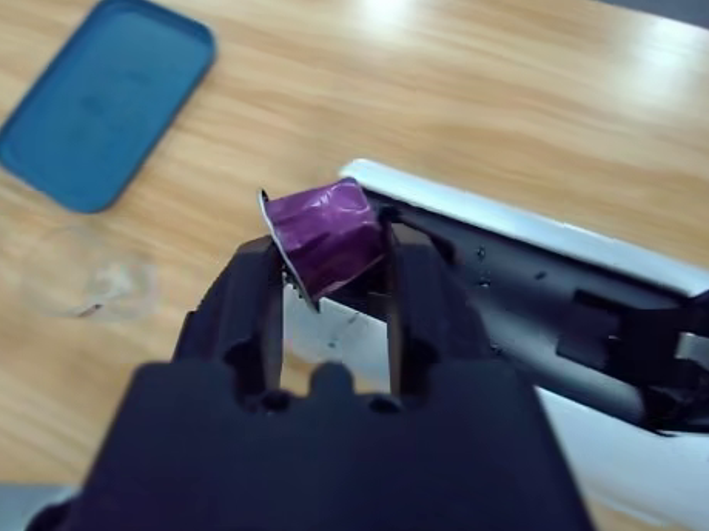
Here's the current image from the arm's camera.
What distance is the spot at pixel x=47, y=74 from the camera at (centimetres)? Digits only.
48.2
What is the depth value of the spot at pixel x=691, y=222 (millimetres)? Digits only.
390
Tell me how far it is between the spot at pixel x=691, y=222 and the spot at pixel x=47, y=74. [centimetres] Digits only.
64.6
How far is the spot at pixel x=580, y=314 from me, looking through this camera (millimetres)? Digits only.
173
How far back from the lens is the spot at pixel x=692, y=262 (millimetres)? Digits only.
382
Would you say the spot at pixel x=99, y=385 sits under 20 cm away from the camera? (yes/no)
no
